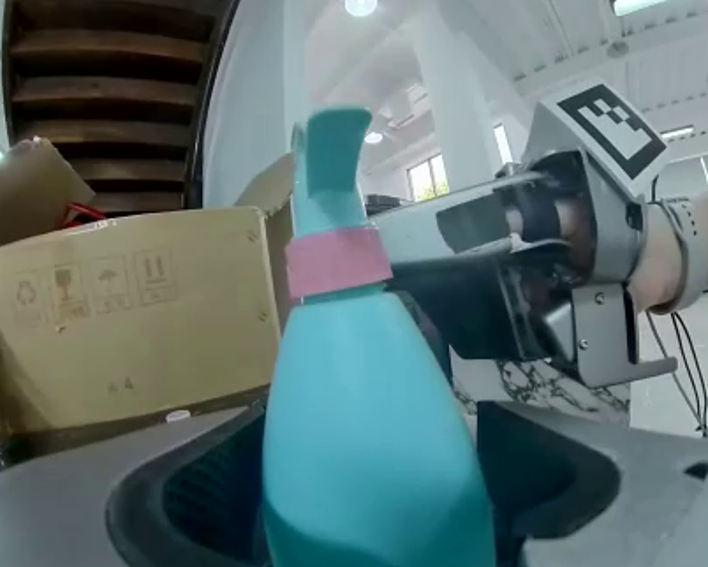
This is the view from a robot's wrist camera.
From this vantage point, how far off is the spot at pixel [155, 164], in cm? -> Depth: 153.3 cm.
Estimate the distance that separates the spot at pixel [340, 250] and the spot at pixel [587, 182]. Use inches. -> It comes to 4.4 in.
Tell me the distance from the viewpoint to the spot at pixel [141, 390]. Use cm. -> The camera is 30.0 cm from the spot at pixel [141, 390].
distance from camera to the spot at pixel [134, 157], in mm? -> It's roughly 1443 mm from the lens.
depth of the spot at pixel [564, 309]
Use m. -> The camera is 0.106 m from the spot at pixel [564, 309].
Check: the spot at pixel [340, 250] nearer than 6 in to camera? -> Yep
